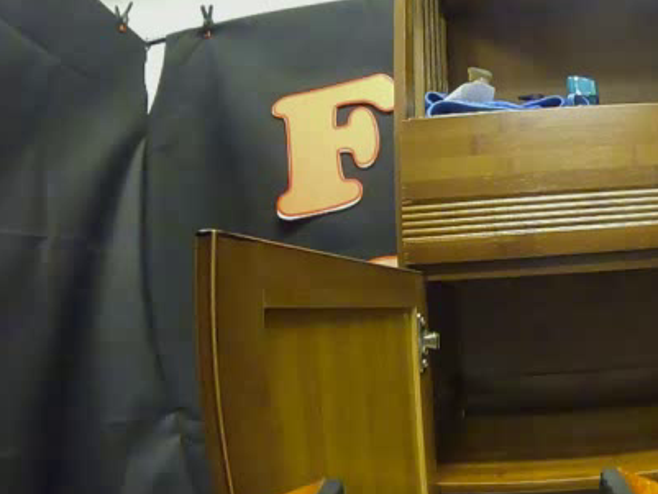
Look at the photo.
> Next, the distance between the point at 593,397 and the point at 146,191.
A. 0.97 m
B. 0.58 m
A
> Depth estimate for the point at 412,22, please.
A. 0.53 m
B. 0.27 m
A
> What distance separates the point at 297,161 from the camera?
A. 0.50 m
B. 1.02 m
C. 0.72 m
B
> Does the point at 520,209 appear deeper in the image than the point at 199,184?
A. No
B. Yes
A
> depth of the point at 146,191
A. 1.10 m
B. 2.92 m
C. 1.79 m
A
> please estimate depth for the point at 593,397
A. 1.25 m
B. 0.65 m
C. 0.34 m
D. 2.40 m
B
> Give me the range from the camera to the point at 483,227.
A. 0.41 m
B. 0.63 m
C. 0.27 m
A
